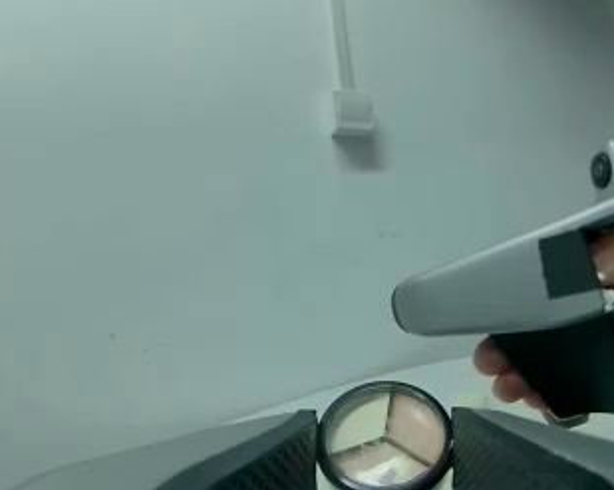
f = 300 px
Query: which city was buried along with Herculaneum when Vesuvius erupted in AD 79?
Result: Pompeii
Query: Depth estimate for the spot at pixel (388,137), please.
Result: ~658 mm.
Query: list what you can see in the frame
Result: A round three-section compact, two gripper jaws, a grey and black device held in someone's fingers, and a pale wall with a small white box and cable trunking.
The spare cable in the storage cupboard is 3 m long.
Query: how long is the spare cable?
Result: The spare cable is 3 m long.
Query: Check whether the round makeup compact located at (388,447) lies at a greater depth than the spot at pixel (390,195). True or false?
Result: False.
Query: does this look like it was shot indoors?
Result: Yes, it looks like an indoor shot.
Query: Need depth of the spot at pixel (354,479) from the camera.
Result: ~81 mm.
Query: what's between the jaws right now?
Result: a round, black-rimmed makeup compact
